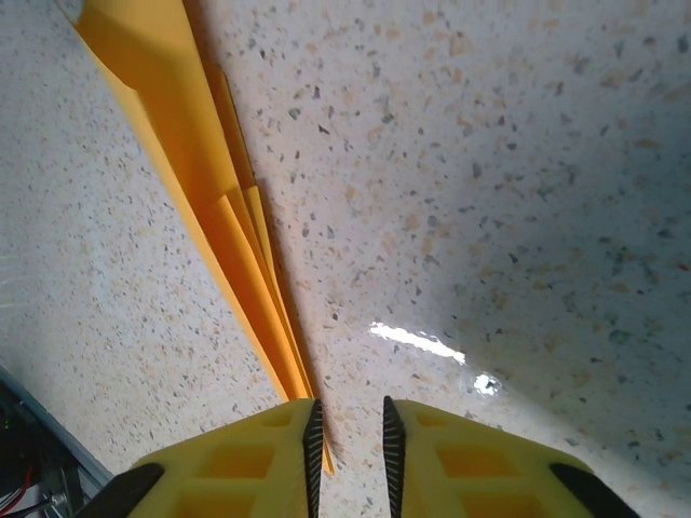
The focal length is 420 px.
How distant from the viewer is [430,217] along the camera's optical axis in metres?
0.103

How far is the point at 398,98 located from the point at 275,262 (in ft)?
0.212

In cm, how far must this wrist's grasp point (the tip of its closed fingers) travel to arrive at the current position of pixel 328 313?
4.3

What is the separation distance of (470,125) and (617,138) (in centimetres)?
2.8

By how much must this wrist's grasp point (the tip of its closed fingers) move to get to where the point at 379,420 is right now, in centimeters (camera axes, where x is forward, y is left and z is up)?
(3.4, -0.8, -1.3)

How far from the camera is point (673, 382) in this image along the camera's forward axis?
0.079 m

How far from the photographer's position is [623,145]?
7.6 cm

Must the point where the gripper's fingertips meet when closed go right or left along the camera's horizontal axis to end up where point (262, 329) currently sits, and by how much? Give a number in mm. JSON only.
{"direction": "left", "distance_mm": 29}

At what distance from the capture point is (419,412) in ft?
0.267

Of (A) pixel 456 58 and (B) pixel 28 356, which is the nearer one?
(A) pixel 456 58

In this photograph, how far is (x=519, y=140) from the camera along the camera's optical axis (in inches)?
3.43

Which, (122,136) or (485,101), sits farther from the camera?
(122,136)

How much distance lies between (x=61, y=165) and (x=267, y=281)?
176mm

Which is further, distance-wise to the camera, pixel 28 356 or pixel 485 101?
pixel 28 356

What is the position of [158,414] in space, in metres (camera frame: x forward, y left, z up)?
(0.224, 0.101, -0.081)

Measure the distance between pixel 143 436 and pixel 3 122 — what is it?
0.223 m

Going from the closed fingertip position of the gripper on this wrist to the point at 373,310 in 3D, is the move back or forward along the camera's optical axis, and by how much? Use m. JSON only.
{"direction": "forward", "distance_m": 0.027}

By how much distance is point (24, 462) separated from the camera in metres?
0.371

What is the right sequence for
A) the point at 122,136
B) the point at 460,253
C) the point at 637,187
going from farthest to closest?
the point at 122,136 → the point at 460,253 → the point at 637,187

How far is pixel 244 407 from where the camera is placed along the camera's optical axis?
17.1 cm

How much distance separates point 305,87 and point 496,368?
9.0 cm

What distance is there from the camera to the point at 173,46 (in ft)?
0.449

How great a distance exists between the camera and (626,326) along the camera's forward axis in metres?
0.082

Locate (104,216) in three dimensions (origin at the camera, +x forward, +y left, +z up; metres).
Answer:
(0.213, 0.123, 0.024)

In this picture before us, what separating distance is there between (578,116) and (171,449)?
0.094 meters

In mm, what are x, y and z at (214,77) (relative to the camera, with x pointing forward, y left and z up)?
(136, 43, 61)

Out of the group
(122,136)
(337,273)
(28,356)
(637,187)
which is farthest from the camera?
(28,356)
